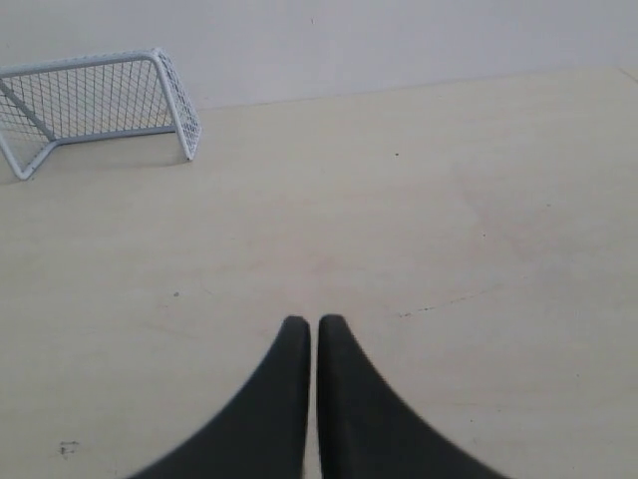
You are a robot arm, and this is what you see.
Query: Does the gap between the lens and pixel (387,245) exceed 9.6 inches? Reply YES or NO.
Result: YES
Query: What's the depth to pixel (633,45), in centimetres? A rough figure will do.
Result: 64 centimetres
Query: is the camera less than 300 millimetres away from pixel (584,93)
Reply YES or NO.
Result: NO
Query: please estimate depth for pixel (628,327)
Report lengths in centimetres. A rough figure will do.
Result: 32 centimetres
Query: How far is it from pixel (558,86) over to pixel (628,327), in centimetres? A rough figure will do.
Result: 39 centimetres
